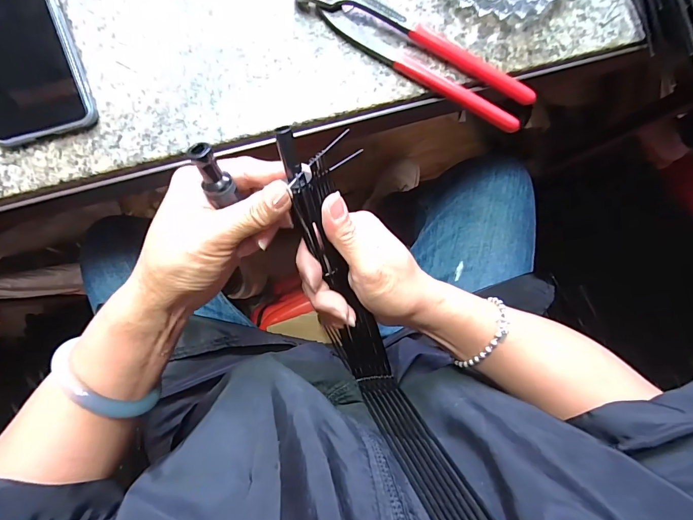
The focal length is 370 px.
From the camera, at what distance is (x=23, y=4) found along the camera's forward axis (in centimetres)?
25.1

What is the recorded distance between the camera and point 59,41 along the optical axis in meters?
0.256

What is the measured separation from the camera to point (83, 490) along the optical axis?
0.745ft

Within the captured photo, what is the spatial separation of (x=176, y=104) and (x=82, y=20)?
96mm

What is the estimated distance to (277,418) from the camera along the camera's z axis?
224mm

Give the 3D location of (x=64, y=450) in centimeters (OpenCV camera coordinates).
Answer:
(-17.0, 11.5, 21.5)

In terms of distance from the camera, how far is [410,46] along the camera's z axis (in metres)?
0.296

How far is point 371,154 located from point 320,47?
0.682 meters

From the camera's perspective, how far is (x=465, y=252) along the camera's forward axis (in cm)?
43.7

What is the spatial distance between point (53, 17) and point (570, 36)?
0.387 metres

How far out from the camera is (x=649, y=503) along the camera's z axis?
19.3 cm

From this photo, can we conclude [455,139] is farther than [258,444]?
Yes

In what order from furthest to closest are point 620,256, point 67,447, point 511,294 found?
point 620,256
point 511,294
point 67,447

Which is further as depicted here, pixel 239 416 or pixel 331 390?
pixel 331 390

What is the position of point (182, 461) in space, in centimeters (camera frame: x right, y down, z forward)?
(-10.2, 12.6, 22.5)

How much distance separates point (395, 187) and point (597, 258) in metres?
0.573

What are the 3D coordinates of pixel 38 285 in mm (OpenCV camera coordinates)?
(-578, 48, 673)

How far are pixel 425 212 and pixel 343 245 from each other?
0.315m

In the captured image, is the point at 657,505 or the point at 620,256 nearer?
the point at 657,505

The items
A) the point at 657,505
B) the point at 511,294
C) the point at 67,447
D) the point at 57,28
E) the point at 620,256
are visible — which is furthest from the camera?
the point at 620,256

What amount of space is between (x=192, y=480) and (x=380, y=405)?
0.158 metres

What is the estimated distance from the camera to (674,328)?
925mm

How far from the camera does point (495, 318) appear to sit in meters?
0.274
